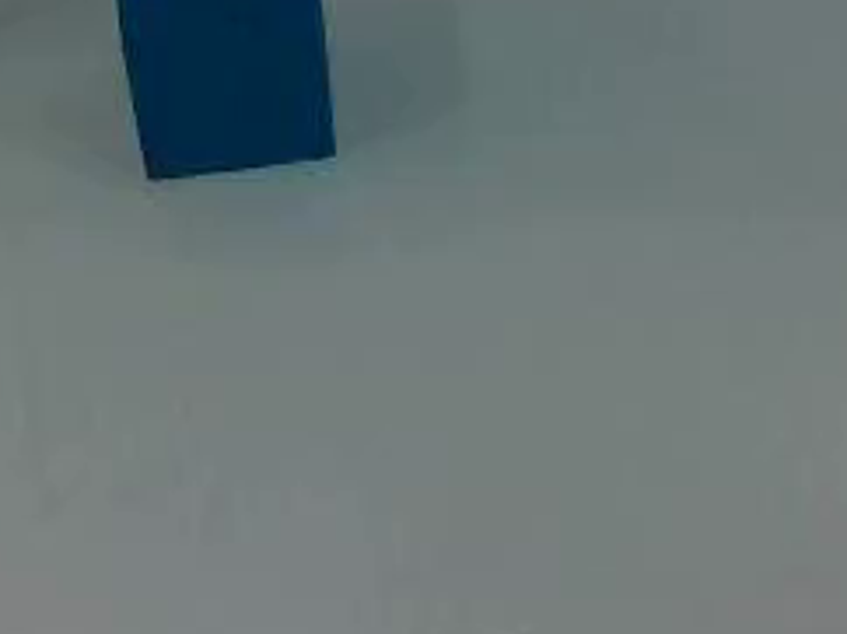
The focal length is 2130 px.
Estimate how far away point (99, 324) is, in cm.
51.4
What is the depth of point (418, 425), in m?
0.488
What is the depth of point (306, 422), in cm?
49.1
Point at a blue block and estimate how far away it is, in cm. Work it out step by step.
Pixel: (222, 33)
Opposite edges: (123, 47), (320, 20)
Apparent size = sqrt((320 - 123)**2 + (47 - 20)**2) = 199 px
Real size ~ 4.8 cm
Depth = focal length * real size / apparent size = 2130 * 4.8 / 199 = 51.4 cm
